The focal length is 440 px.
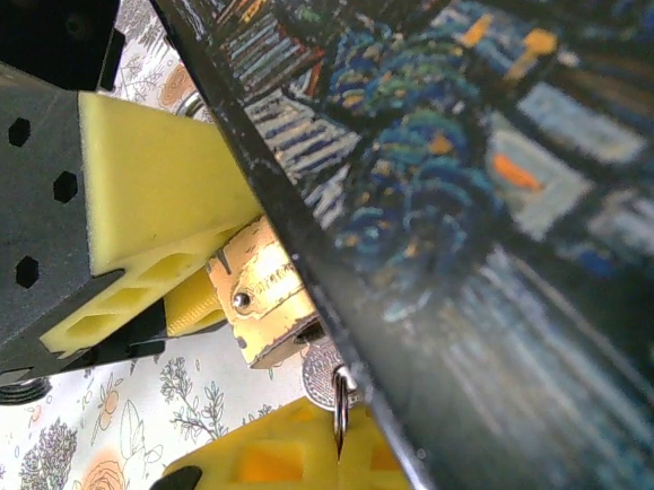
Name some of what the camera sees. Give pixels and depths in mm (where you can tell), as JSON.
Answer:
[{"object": "key", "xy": [320, 372]}, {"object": "padlock", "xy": [267, 302], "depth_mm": 83}]

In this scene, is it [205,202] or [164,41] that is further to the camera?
[164,41]

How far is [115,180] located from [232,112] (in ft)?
0.083

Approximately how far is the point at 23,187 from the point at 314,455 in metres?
0.070

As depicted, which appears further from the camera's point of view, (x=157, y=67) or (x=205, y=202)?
(x=157, y=67)

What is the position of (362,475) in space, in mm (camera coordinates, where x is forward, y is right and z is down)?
(61, 5, 32)

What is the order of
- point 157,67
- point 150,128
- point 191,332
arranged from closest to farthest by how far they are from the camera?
point 150,128, point 191,332, point 157,67

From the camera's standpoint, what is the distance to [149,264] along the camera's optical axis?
81mm

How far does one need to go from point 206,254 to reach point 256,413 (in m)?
0.079

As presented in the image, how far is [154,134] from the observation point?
8.2 centimetres

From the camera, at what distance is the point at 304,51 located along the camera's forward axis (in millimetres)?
64

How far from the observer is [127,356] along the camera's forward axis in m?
0.141

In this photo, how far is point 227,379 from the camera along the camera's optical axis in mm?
163

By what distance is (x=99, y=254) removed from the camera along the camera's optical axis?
7.4cm

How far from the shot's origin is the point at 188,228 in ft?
0.264

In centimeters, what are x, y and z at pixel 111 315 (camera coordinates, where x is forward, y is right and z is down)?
(9.3, -4.6, 1.5)

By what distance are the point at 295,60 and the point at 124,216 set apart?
3.9cm

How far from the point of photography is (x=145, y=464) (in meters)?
0.174
